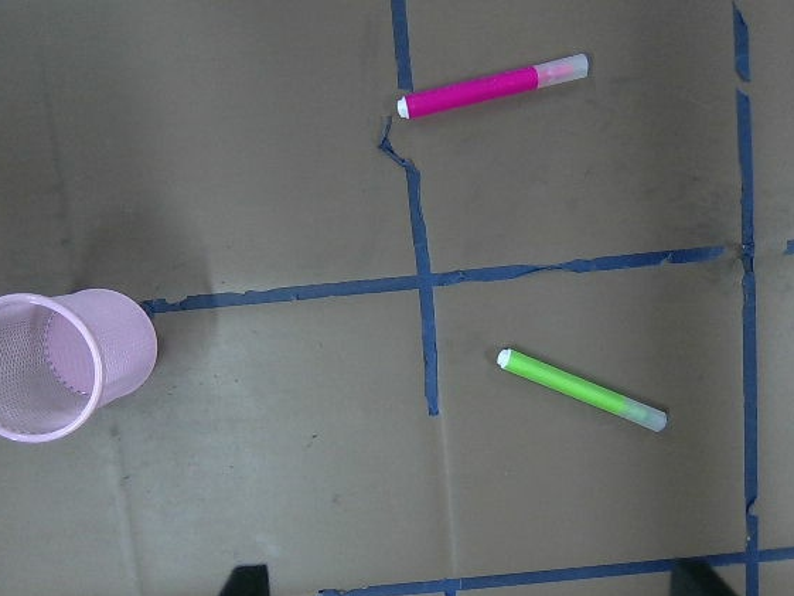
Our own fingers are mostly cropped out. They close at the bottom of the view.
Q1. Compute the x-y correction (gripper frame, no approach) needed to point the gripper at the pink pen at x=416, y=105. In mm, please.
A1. 14 to the left, 193 up

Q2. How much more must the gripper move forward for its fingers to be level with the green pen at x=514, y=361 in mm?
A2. 322

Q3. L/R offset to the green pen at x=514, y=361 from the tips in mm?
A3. 58 to the right

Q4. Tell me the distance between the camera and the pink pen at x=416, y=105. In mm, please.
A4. 455

